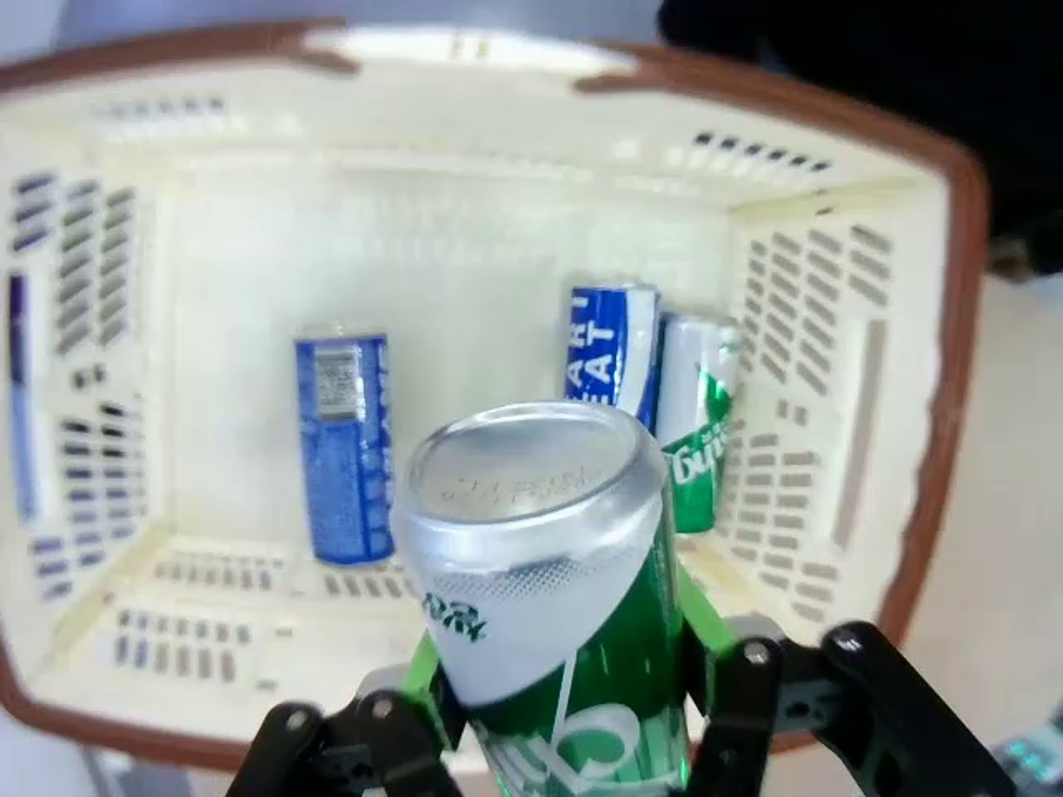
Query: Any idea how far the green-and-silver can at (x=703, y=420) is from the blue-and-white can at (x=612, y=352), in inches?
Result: 2.7
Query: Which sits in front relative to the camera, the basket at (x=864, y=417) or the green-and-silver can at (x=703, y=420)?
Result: basket
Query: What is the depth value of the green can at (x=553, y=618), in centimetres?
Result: 9.5
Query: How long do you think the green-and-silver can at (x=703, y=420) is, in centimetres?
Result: 13.1
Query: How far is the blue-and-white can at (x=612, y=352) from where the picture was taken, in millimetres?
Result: 315
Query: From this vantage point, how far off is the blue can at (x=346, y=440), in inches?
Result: 12.1
